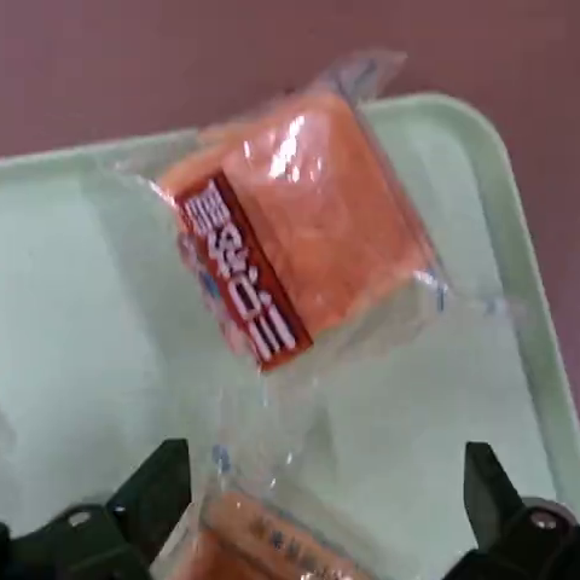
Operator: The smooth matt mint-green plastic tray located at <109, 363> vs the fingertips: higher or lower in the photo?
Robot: Higher
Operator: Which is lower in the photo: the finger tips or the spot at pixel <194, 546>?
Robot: The spot at pixel <194, 546>
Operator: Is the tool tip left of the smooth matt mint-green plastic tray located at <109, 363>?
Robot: No
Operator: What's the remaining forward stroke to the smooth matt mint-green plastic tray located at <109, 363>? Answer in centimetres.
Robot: Around 2.7 centimetres
